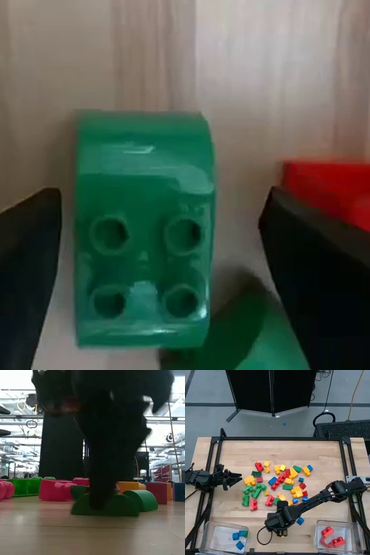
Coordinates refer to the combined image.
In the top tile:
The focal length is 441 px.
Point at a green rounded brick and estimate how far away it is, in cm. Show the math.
Location: (144, 227)
Endpoints: (73, 229), (213, 231)
Size in the image = √((213 − 73)² + (231 − 229)²) = 140 px
True size ≈ 3.0 cm
Distance from the camera = focal length × true size ÷ size in the image = 441 × 3.0 ÷ 140 = 9.4 cm
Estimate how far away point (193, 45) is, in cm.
11.1
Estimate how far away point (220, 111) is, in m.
0.114
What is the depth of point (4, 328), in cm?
6.8
